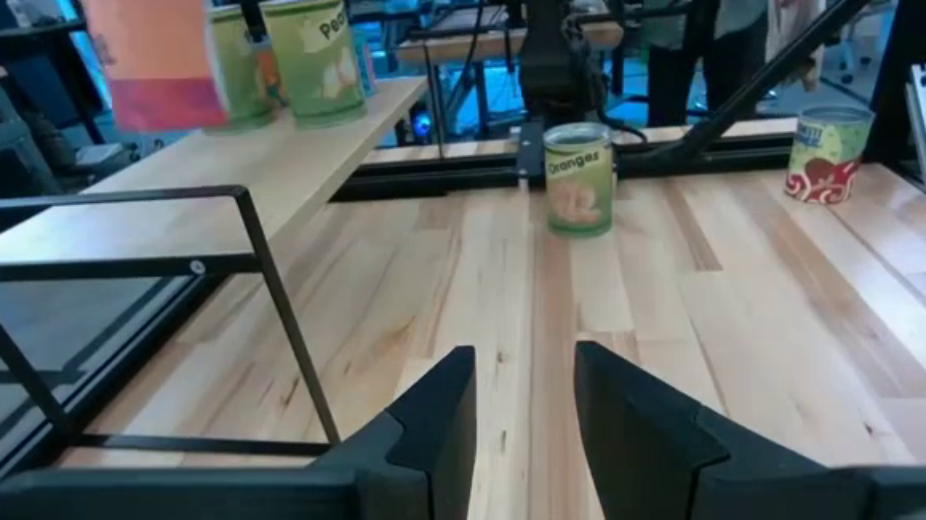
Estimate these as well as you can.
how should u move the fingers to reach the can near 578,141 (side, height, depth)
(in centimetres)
8.4 cm right, 0.8 cm up, 40.1 cm forward

